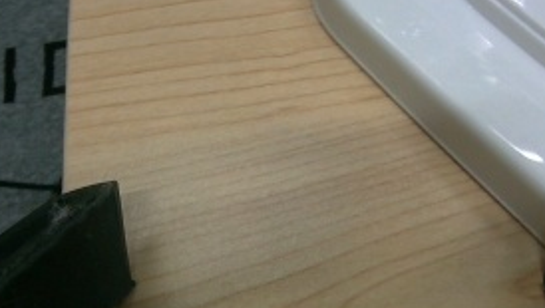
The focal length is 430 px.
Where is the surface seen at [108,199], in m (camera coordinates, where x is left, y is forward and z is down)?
(0.030, 0.080, 0.008)

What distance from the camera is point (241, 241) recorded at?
10.2cm

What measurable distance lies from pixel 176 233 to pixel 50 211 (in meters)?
0.034

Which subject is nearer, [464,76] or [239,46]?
[464,76]

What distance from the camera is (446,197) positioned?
0.105 metres

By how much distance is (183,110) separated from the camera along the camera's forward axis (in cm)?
12.1

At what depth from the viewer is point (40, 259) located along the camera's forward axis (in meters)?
0.063

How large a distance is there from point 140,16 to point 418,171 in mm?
96

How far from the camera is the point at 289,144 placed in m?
0.114

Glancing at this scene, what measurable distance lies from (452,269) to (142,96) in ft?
0.305

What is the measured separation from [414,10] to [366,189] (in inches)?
2.04

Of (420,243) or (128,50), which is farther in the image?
(128,50)

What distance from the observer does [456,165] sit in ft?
0.358

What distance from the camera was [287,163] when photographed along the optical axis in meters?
0.112

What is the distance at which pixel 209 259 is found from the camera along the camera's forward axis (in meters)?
0.100

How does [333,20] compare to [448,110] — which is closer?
[448,110]

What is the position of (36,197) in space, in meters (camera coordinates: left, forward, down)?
(0.428, 0.804, 0.081)

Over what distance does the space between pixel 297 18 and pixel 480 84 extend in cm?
5.8

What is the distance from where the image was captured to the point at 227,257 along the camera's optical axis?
100 mm

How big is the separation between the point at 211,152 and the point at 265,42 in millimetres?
39

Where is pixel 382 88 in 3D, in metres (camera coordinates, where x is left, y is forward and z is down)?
(-0.031, 0.122, -0.018)
